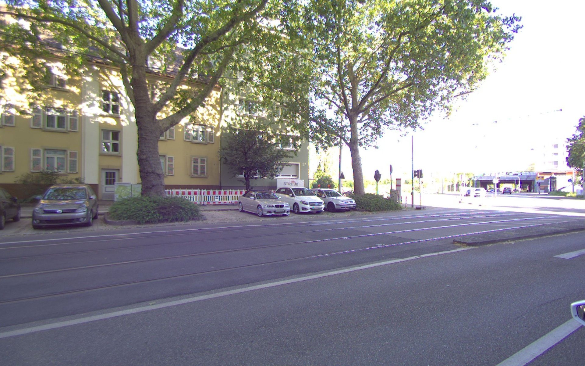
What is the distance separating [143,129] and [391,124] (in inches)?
939

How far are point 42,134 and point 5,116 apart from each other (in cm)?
208

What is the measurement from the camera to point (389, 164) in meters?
21.9

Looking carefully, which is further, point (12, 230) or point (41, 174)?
point (41, 174)

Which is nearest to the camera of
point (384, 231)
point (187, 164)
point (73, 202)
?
point (384, 231)

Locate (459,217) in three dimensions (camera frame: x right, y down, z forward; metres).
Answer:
(7.52, 1.43, 13.68)

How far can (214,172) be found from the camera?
2779 cm

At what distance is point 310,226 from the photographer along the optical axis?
1044 centimetres

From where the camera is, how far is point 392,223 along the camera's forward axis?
37.7ft

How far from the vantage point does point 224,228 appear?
32.3 feet

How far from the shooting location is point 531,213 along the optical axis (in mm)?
16456

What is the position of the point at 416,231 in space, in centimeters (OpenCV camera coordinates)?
(388, 141, 958)

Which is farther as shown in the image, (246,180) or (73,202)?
(246,180)

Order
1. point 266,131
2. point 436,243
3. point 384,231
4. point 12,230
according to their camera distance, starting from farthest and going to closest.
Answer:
point 266,131
point 12,230
point 384,231
point 436,243

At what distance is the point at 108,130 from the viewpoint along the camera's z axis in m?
23.2

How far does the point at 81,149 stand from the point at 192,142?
26.8 feet

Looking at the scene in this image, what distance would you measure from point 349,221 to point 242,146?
1507cm

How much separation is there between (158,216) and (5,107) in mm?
16492

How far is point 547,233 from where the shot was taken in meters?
9.29

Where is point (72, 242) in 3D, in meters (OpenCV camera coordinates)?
(-5.44, 1.36, 7.33)

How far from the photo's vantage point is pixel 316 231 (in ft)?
30.1

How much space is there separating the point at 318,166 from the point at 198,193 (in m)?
49.5

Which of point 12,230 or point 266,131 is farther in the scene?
point 266,131
